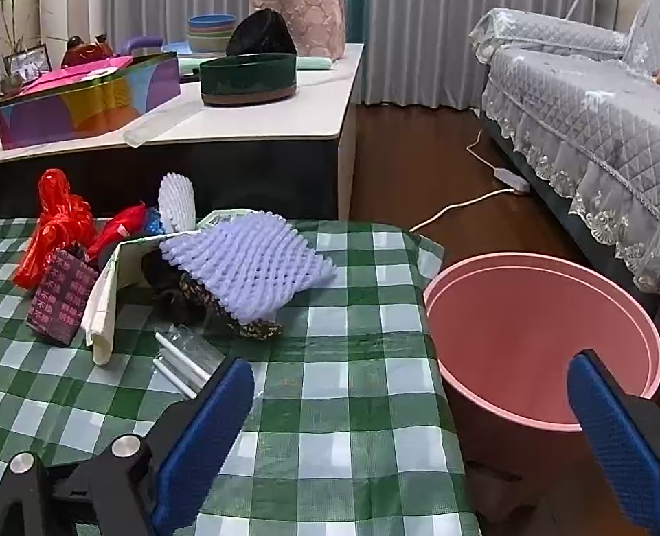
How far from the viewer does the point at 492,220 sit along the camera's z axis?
3.595ft

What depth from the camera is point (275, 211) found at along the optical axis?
46.3cm

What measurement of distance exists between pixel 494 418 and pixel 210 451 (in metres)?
0.261

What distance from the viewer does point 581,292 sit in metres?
0.427

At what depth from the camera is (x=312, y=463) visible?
0.760ft

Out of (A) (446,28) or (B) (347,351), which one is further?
(A) (446,28)

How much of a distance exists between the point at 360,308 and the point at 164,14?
2.343 meters

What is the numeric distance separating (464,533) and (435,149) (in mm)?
1570

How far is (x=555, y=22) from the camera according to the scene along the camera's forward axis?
4.518ft

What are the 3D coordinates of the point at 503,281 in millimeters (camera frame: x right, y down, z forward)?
(201, 17, 465)

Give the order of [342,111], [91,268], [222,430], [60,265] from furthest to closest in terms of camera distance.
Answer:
[342,111], [91,268], [60,265], [222,430]

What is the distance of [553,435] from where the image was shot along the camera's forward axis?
0.267 meters

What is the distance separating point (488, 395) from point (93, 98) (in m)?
0.666

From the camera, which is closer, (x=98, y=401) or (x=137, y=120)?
(x=98, y=401)

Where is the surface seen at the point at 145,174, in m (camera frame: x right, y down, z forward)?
(-0.218, -0.103, 0.449)

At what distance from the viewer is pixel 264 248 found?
1.115 ft

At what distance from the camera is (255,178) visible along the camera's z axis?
17.43 inches

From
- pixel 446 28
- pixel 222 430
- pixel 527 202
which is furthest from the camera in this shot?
pixel 446 28

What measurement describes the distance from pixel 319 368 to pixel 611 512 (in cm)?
48.5

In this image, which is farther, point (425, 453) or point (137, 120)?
point (137, 120)

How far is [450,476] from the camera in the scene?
217mm

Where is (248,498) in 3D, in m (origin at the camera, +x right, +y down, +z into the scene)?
(-0.051, 0.131, 0.213)
